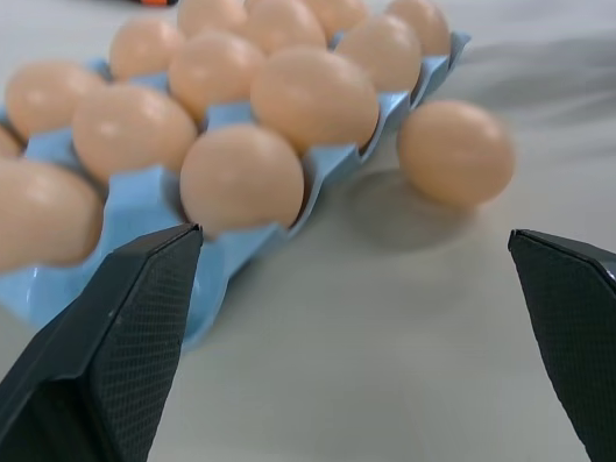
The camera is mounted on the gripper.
Not the pixel distance, the real one: how far is the surface at column 161, row 328 from the surface at column 491, row 176? Say it as you would aloud. Answer: fourteen centimetres
Next: the surface at column 572, row 376 or the surface at column 491, row 176, which is closer to the camera? Answer: the surface at column 572, row 376
The surface at column 161, row 328 or the surface at column 58, row 86, farther from camera? Answer: the surface at column 58, row 86
Can you tell how far the surface at column 52, row 277 is from the camera? Say it as you would aloud. Answer: thirteen centimetres
Tell me the distance from the camera to the surface at column 579, row 411. Say it as you would aloud. Answer: eight centimetres
In this picture, how far from the camera is the surface at column 308, row 15? Say it as you would aloud. Answer: twenty-two centimetres
So how far is the surface at column 572, row 376 from the surface at column 308, row 15? Say it as you would aloud. Answer: twenty centimetres
What's the spatial distance between the surface at column 58, row 86 and the surface at column 579, row 411? Say it as you would aloud. Answer: nineteen centimetres
